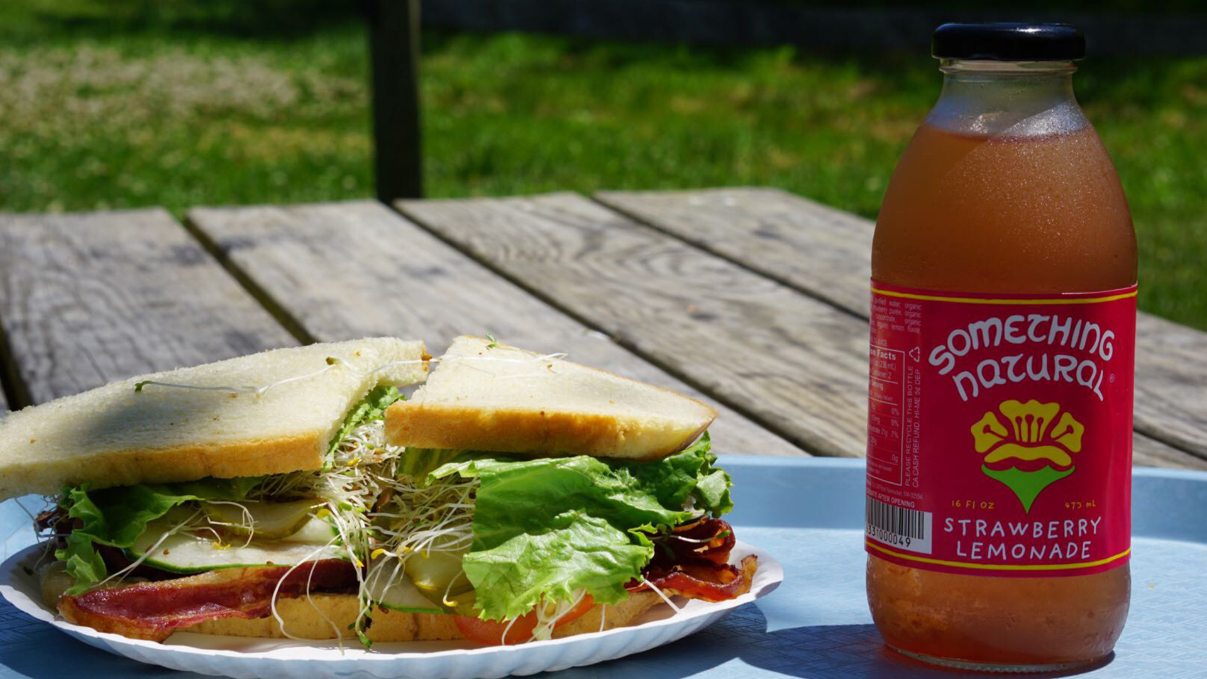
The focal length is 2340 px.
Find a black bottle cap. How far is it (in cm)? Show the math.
Pixel: (1008, 43)
Edges: (931, 41), (1084, 43)
Span in the image = sqrt((1084 - 931)^2 + (43 - 41)^2) = 153 px
Physical span: about 4.0 cm
Distance from the camera = focal length * physical span / span in the image = 2340 * 4.0 / 153 = 61.2 cm
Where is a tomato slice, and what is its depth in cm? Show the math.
Pixel: (517, 629)
Edges: (462, 634), (594, 604)
Span in the image = sqrt((594 - 462)^2 + (634 - 604)^2) = 135 px
Physical span: about 3.6 cm
Distance from the camera = focal length * physical span / span in the image = 2340 * 3.6 / 135 = 62.4 cm
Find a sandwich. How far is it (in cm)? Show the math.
Pixel: (374, 494)
Edges: (0, 494), (730, 500)
Span in the image = sqrt((730 - 0)^2 + (500 - 494)^2) = 730 px
Physical span: about 20.4 cm
Distance from the camera = focal length * physical span / span in the image = 2340 * 20.4 / 730 = 65.4 cm
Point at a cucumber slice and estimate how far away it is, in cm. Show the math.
Pixel: (219, 557)
Edges: (127, 550), (344, 557)
Span in the image = sqrt((344 - 127)^2 + (557 - 550)^2) = 217 px
Physical span: about 6.1 cm
Distance from the camera = focal length * physical span / span in the image = 2340 * 6.1 / 217 = 65.8 cm
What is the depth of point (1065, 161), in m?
0.621
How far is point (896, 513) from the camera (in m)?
0.621
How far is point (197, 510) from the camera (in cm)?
66.8
